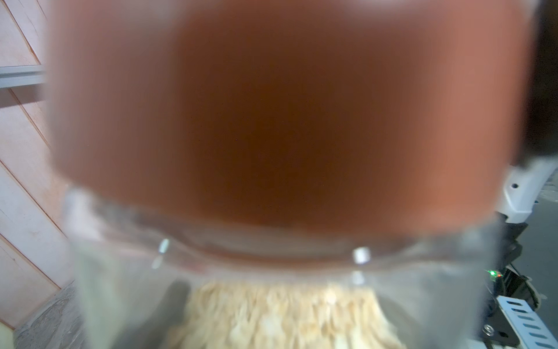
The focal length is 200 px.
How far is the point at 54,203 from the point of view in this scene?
40.8 centimetres

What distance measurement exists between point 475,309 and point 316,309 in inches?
10.11

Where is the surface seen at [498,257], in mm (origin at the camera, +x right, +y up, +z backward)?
(326, -106, -282)

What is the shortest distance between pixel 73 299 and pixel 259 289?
1.362 ft

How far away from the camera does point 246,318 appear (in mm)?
70

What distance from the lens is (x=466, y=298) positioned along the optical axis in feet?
0.947

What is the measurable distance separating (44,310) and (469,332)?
72.4cm

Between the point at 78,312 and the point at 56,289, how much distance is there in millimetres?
111

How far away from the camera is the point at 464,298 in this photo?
0.287m

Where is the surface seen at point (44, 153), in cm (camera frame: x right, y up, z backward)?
(-46.5, 4.9, -39.5)

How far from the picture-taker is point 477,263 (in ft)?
0.955

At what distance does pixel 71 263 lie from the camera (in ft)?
1.409

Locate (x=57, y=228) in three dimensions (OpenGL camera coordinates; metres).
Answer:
(-0.458, -0.099, -0.411)

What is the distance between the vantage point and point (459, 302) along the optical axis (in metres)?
0.283

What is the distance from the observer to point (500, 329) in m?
0.275

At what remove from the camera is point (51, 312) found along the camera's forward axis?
1.186 feet

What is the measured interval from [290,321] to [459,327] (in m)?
0.270
